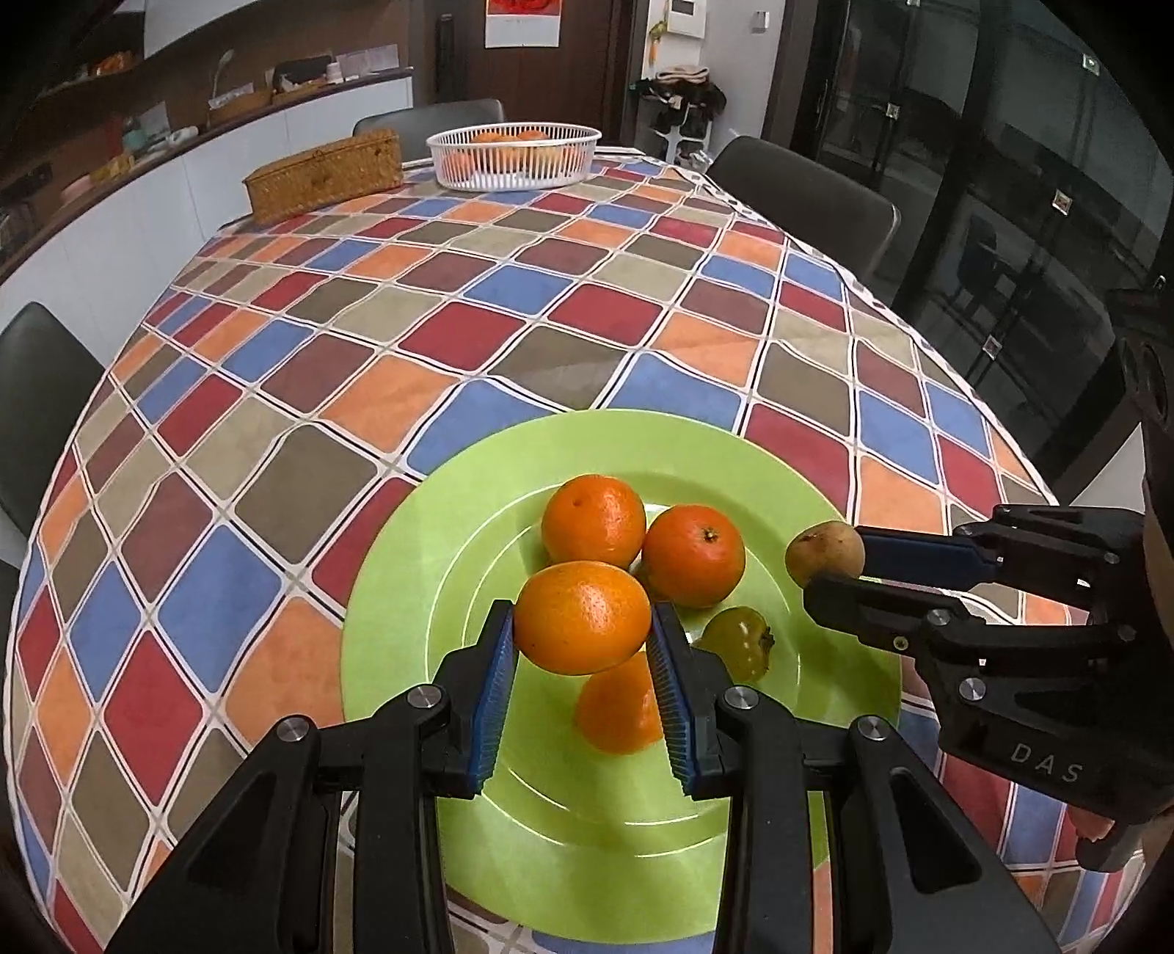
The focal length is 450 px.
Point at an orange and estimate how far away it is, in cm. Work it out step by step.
Location: (580, 617)
Edge pixels: (513, 618), (650, 618)
Size in pixels = 650 − 513 = 137 px
Physical size ≈ 3.4 cm
Depth = focal length × physical size / size in pixels = 450 × 3.4 / 137 = 11.2 cm
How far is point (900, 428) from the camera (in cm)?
26.4
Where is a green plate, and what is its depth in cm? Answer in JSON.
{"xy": [580, 842], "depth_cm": 11.7}
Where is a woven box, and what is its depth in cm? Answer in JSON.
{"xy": [365, 164], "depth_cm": 48.4}
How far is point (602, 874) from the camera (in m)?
0.108
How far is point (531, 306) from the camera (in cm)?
31.0
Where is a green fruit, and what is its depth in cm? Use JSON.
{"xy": [735, 634], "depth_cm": 14.5}
